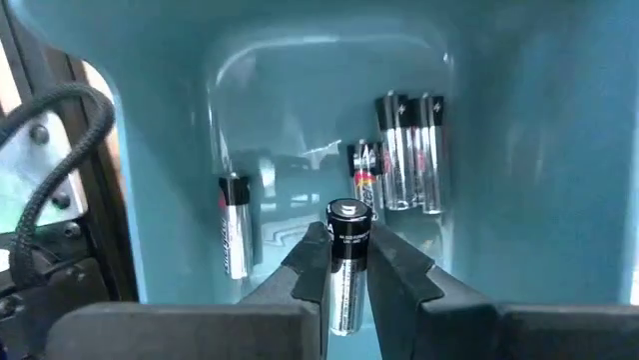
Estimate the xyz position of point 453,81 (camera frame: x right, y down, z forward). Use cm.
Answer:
(6.0, -4.6, 14.5)

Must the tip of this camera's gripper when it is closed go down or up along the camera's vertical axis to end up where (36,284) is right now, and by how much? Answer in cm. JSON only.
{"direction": "down", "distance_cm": 2.3}

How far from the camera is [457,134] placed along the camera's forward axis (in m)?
0.148

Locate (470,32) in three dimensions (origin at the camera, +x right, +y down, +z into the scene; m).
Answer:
(0.063, -0.063, 0.135)

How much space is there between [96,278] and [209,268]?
0.161ft

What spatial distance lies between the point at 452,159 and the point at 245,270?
0.115 meters

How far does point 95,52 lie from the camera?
108 millimetres

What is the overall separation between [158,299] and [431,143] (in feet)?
0.438

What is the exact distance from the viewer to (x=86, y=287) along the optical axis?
13.9cm

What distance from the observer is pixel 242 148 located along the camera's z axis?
0.530 feet

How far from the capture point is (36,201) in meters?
0.132

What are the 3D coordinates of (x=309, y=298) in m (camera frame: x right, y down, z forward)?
(-0.002, 0.021, 0.060)

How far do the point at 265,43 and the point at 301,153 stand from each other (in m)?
0.055

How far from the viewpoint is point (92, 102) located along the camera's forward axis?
0.503 ft

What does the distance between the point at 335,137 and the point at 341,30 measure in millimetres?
49

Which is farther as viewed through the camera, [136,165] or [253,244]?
[253,244]

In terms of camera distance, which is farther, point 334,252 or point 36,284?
point 36,284

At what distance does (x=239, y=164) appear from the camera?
163 mm

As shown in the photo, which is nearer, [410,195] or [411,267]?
[411,267]

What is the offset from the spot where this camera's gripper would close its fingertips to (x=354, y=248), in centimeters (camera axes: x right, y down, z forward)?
(0.0, 0.0, -1.5)

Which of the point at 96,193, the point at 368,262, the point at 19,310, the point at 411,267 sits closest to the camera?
the point at 411,267

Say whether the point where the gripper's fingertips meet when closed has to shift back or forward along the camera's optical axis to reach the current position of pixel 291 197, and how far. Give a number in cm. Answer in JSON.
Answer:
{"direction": "forward", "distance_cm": 5.4}

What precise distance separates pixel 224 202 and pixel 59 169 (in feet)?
0.225

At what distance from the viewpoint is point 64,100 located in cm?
15.1

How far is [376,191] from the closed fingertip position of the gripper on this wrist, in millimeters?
46

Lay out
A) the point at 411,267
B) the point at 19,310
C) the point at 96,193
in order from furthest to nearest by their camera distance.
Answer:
the point at 96,193 → the point at 19,310 → the point at 411,267

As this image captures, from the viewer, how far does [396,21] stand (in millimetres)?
144
